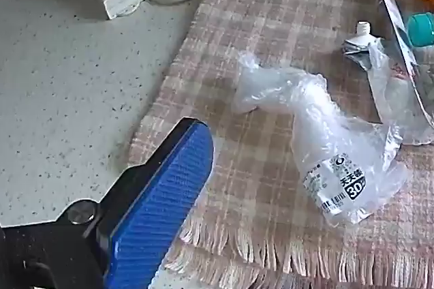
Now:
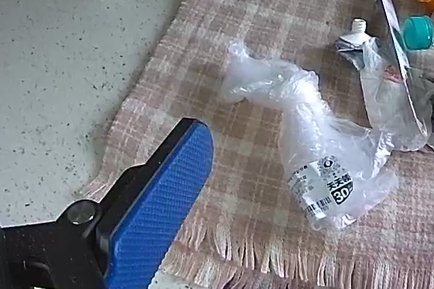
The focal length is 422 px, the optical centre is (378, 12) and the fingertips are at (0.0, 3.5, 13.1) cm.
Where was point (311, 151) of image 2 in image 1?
[322, 150]
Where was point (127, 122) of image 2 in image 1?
[146, 138]
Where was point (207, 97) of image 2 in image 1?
[222, 109]
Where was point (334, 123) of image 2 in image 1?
[344, 122]
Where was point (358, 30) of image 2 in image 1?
[363, 32]
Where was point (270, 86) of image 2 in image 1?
[280, 91]
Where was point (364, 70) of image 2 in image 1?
[372, 70]
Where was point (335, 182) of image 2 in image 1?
[348, 178]
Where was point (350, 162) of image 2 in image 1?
[361, 158]
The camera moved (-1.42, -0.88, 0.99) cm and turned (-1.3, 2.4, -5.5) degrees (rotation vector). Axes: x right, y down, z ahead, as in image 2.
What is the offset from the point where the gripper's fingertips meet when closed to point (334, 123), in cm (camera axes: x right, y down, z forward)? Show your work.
In image 1: (344, 122)
Lens distortion: small
Corrected for the turn = (344, 122) rotated by (1.3, -2.4, 5.5) degrees = (316, 108)
Shift in x = 316 - 334 = -18 px
Pixels from centre = 316 - 378 = -62 px
Depth = (focal length · move right - pixels from centre · move ahead) / shift = (422 · (-1.42) - (-62) · 0.99) / (-18) = (-599.24 - (-61.38)) / (-18) = -537.86 / (-18) = 29.9 cm
Right of the camera ≈ -3.2 cm
Down from the camera ≈ 8.1 cm
Offset = (right, down, depth) - fingertips = (-3.2, 8.1, 29.9) - (0.0, 3.5, 13.1) = (-3.2, 4.6, 16.8) cm
Between the fingers? no
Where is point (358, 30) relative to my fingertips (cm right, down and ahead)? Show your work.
In image 1: (363, 32)
Lens distortion: small
Corrected for the turn = (363, 32) rotated by (1.3, -2.4, 5.5) degrees = (344, 20)
Shift in x = 344 - 358 = -14 px
Pixels from centre = 344 - 378 = -34 px
Depth = (focal length · move right - pixels from centre · move ahead) / shift = (422 · (-1.42) - (-34) · 0.99) / (-14) = (-599.24 - (-33.66)) / (-14) = -565.58 / (-14) = 40.4 cm
Right of the camera = (x - centre x) · depth / focal length = (358 - 378) · 40.4 / 422 = -1.9 cm
Down from the camera = (y - centre y) · depth / focal length = (30 - 12) · 40.4 / 422 = 1.7 cm
Offset = (right, down, depth) - fingertips = (-1.9, 1.7, 40.4) - (0.0, 3.5, 13.1) = (-1.9, -1.8, 27.3) cm
Between the fingers? no
